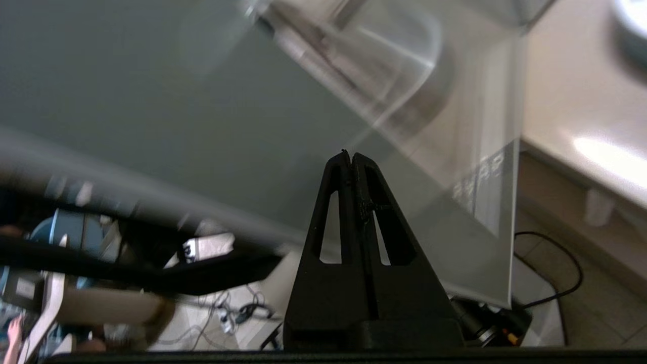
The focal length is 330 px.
(1) Determine whether the point at (544, 154) is located at a distance greater than 1000 mm from the camera.
Solution: no
(2) how far away is the point at (612, 99) from the camera in this shot
Roughly is fine.
Solution: 375 mm
(3) Could you tell me how far apart the point at (612, 99) and the point at (567, 214) really are? Roughly is fine.
Solution: 517 mm
(4) closer one? the point at (567, 214) / the point at (613, 62)
Solution: the point at (613, 62)
(5) Please tell me the depth of the point at (567, 66) as seen from the camera. Roughly is fine.
Solution: 420 mm
(6) Which object has the greater depth, the point at (580, 163) or the point at (587, 235)?
Solution: the point at (587, 235)
(7) Q: distance between the point at (580, 163) and the point at (613, 62)? Roughly is fine.
Solution: 130 mm
